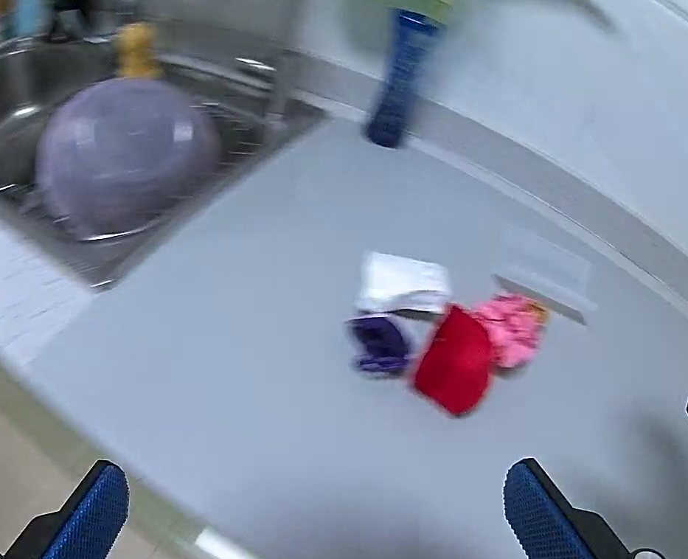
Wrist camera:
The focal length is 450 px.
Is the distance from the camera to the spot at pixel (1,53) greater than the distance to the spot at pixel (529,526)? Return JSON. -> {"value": true}
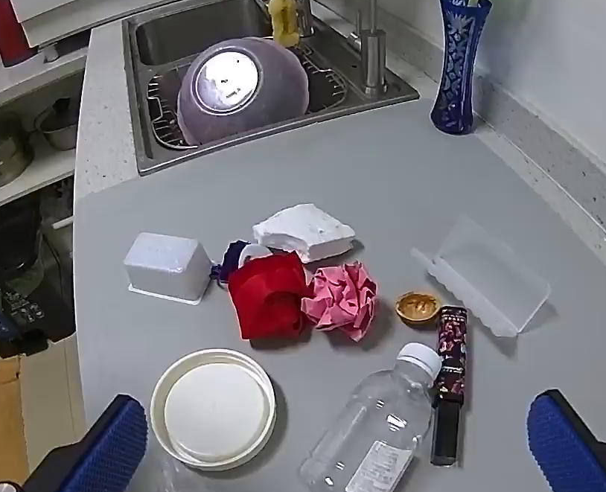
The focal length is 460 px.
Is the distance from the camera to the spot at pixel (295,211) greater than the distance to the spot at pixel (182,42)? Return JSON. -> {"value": false}
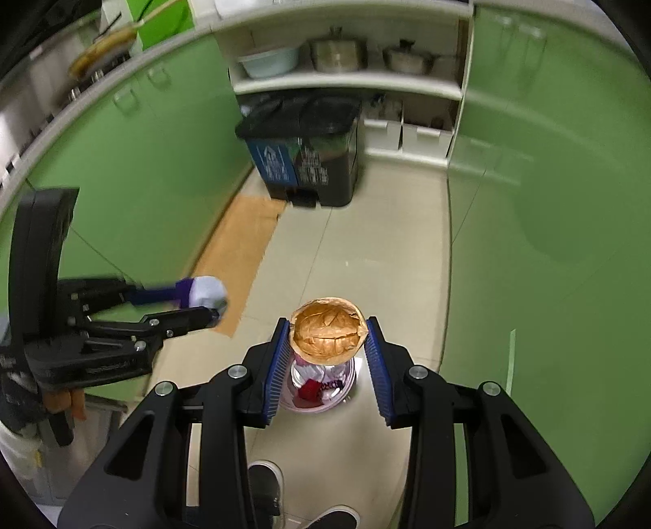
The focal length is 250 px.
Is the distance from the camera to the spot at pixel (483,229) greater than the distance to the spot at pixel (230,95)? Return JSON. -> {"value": false}
